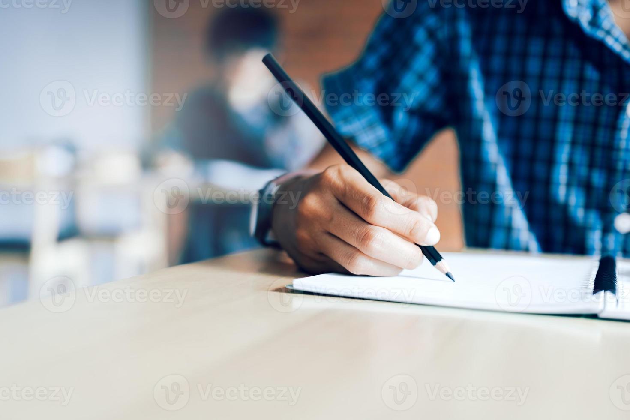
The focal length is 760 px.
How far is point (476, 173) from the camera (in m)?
0.75
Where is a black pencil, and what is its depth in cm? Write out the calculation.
Position in the image: (340, 145)
Edge pixels: (265, 56), (454, 281)
Span in pixels = √((454 − 265)² + (281 − 56)²) = 294 px
Real span ≈ 16.8 cm
Distance = focal length × real span ÷ span in pixels = 760 × 16.8 ÷ 294 = 43.4 cm
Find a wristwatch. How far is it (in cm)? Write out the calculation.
Position in the image: (266, 211)
Edge pixels: (258, 241), (275, 178)
Span in pixels = √((275 − 258)² + (241 − 178)²) = 65 px
Real span ≈ 4.6 cm
Distance = focal length × real span ÷ span in pixels = 760 × 4.6 ÷ 65 = 53.8 cm
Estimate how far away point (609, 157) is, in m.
0.68
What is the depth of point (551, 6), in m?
0.71
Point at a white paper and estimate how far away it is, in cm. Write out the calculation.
Position in the image: (479, 285)
Edge pixels: (293, 285), (603, 295)
Span in pixels = √((603 − 293)² + (295 − 285)²) = 310 px
Real span ≈ 16.3 cm
Distance = focal length × real span ÷ span in pixels = 760 × 16.3 ÷ 310 = 40.0 cm
